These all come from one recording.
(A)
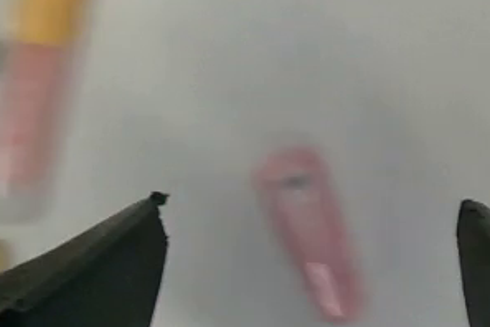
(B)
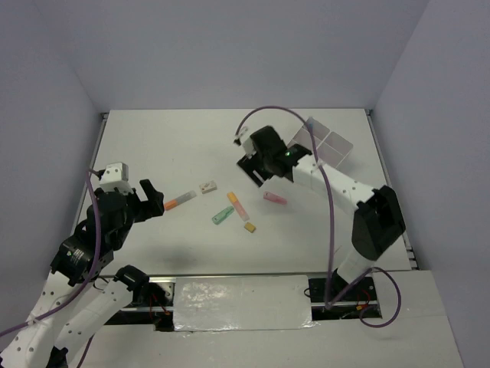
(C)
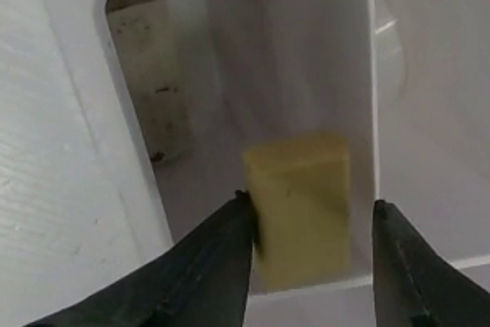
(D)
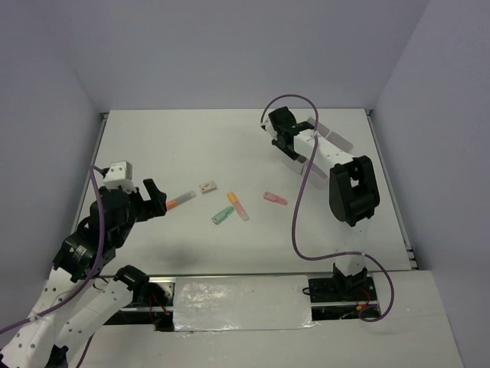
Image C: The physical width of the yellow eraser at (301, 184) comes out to 0.8 in.
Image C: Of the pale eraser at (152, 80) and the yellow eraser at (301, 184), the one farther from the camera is the pale eraser.
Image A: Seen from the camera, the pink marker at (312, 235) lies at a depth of 11.0 in.
